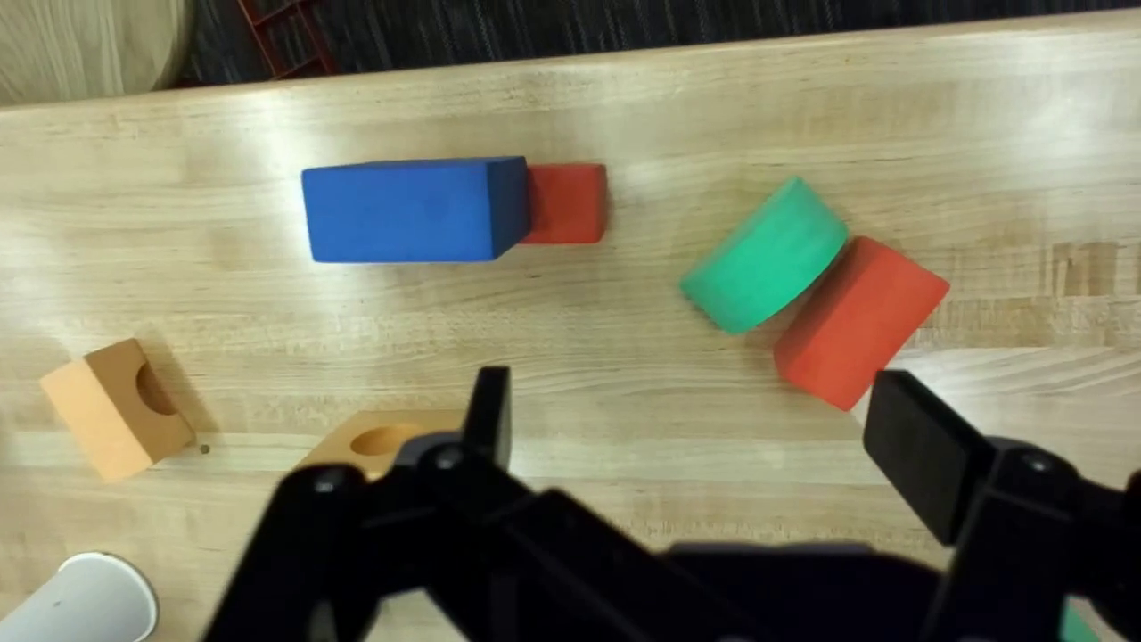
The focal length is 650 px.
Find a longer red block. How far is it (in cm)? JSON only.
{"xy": [568, 204], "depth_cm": 31.1}
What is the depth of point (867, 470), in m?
0.362
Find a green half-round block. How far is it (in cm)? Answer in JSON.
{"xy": [767, 254], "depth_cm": 29.9}
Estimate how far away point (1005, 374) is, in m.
0.338
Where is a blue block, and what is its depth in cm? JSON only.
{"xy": [401, 214], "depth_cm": 24.5}
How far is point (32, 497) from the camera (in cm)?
45.8
